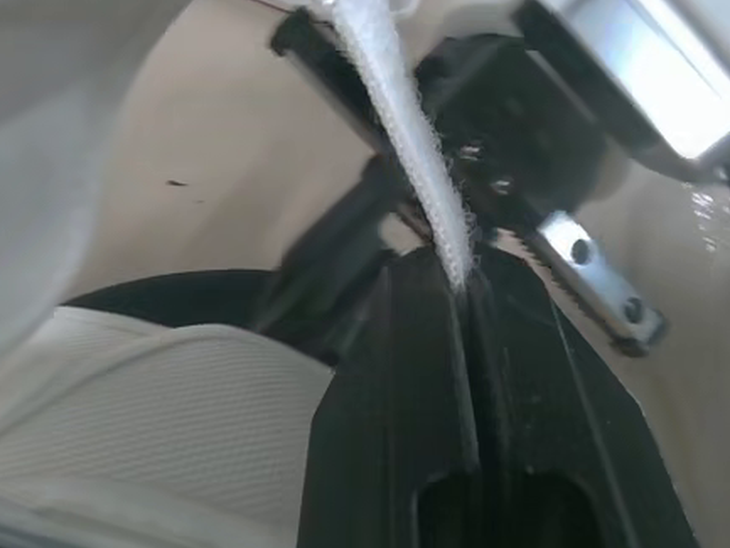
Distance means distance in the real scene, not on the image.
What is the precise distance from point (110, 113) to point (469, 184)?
0.229ft

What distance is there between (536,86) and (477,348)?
0.09 meters

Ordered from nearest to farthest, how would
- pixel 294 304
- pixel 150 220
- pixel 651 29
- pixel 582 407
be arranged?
pixel 582 407 < pixel 651 29 < pixel 294 304 < pixel 150 220

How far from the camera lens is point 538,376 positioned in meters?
0.07

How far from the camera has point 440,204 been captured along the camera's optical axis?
83mm

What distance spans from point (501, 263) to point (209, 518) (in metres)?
0.06

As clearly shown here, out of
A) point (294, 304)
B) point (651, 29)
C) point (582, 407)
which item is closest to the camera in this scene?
point (582, 407)

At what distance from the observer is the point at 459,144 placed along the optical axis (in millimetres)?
134

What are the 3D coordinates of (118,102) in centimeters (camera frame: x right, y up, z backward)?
(-3.7, 2.6, -10.0)

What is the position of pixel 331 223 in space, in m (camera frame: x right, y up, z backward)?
(-0.007, 0.011, -0.143)

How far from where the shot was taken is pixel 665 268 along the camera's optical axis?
28.3 centimetres

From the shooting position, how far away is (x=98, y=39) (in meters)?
0.09

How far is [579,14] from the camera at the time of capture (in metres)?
0.10

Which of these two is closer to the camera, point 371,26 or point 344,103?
point 371,26

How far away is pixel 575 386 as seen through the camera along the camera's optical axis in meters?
0.07

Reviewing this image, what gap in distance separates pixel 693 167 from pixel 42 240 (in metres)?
0.10

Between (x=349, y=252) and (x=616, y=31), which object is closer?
(x=616, y=31)

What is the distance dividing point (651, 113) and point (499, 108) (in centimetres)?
4.1

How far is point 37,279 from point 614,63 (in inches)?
3.69

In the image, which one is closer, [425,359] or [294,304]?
[425,359]

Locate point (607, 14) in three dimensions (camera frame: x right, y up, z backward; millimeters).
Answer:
(36, 38, -95)

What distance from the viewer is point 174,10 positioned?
0.295ft

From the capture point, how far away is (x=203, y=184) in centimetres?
23.4
